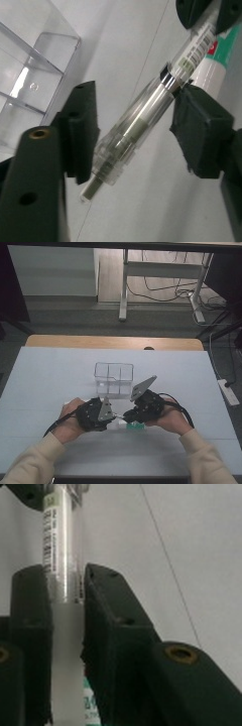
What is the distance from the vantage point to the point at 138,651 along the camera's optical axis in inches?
3.02

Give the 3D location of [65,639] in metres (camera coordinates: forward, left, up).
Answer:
(0.092, 0.014, -0.009)

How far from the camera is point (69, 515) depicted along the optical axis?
0.270 ft

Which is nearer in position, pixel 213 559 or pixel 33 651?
pixel 33 651

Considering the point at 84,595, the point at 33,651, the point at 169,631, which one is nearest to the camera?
the point at 33,651

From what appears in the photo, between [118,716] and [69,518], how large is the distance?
0.043m

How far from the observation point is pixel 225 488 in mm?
196

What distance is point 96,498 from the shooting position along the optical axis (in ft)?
0.619

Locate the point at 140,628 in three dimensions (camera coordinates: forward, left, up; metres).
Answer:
(0.076, -0.003, -0.004)

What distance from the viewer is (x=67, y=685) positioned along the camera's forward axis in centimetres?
9.4

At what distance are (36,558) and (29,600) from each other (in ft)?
0.335

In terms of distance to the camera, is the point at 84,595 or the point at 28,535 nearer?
the point at 84,595

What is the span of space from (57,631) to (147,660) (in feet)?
0.087

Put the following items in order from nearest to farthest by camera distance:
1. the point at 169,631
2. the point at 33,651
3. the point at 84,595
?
1. the point at 33,651
2. the point at 84,595
3. the point at 169,631

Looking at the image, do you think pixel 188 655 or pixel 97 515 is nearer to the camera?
pixel 188 655

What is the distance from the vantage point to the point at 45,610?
77 millimetres

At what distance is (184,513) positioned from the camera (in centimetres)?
19.0

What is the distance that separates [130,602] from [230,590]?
10.7cm

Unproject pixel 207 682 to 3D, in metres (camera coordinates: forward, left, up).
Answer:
(0.068, -0.014, -0.013)

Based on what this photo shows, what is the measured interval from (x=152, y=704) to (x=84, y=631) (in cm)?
2.7

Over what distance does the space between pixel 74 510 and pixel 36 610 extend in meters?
0.025

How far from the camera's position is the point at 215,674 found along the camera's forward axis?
0.071 m

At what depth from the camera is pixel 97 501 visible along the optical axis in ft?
0.617
